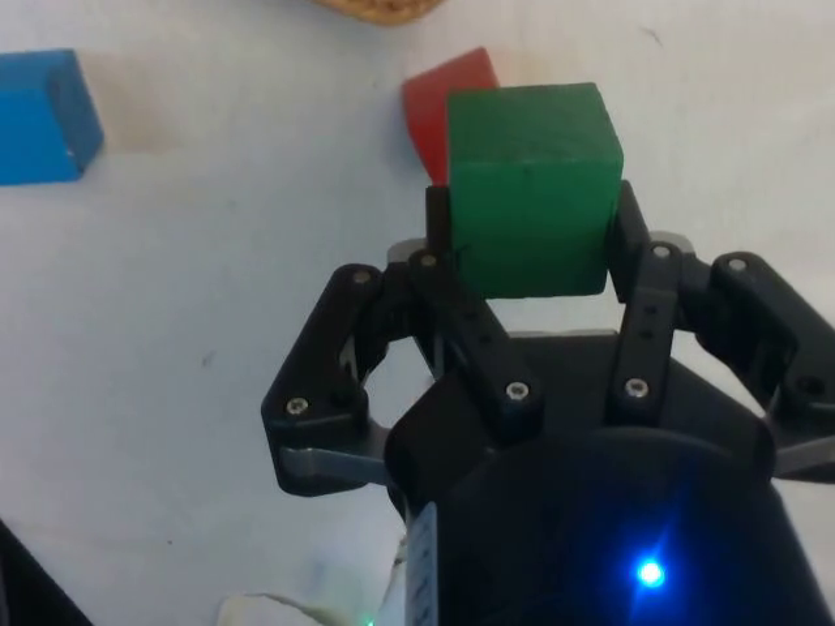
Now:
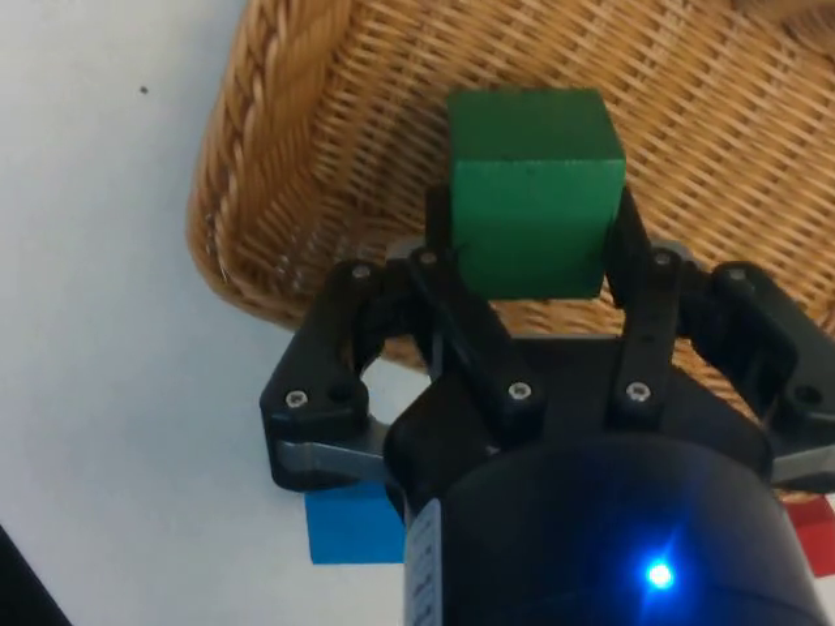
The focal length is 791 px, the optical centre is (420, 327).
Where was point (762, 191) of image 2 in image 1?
out of view
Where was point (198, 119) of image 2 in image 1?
out of view
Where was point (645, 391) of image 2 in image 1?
moved
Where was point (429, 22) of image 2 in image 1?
out of view
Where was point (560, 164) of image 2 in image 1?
moved
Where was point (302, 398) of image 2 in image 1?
moved
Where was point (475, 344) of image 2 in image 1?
moved
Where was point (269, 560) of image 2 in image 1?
[9, 249]
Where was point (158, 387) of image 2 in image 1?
out of view
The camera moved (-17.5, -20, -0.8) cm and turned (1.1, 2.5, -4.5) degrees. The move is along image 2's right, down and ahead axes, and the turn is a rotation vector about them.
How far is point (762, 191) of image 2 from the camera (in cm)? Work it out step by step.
In image 1: out of view, so can't triangulate
Estimated depth ≈ 31.9 cm
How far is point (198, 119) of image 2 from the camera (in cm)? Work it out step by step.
In image 1: out of view, so can't triangulate
Estimated depth ≈ 30.8 cm
